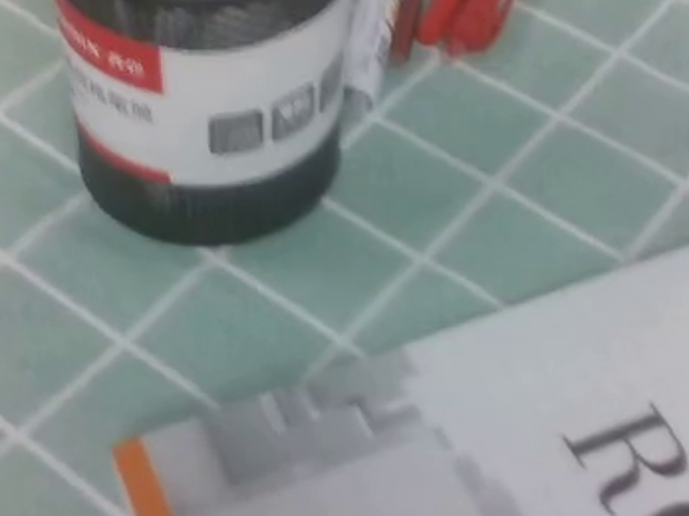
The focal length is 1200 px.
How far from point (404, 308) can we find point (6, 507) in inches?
4.84

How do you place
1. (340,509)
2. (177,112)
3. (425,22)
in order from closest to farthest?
(340,509) < (177,112) < (425,22)

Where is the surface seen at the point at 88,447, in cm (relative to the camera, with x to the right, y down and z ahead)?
(-6.7, 5.0, 31.4)

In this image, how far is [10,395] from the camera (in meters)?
0.323

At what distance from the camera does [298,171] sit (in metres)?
0.355

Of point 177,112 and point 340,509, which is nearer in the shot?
point 340,509

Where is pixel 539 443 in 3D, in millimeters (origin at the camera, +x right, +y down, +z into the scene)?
(49, 47, 305)

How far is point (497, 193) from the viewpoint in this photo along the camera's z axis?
1.248 ft

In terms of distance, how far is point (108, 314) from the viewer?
34.3 centimetres

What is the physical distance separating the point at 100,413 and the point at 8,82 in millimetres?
135

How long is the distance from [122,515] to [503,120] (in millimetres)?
186

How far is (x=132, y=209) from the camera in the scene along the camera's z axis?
0.356m

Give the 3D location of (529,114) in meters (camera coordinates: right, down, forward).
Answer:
(0.062, -0.048, 0.404)

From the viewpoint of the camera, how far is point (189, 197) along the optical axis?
1.130 feet

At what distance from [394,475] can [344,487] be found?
0.013 meters

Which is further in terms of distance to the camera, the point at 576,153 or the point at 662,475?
the point at 576,153

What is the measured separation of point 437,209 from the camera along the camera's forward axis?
0.375 meters

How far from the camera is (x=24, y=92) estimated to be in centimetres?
39.7

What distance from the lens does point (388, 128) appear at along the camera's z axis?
39.6 centimetres

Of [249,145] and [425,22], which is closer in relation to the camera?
[249,145]

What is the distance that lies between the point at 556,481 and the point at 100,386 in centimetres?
12.5

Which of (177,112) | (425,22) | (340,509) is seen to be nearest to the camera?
(340,509)

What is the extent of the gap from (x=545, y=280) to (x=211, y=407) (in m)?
0.107
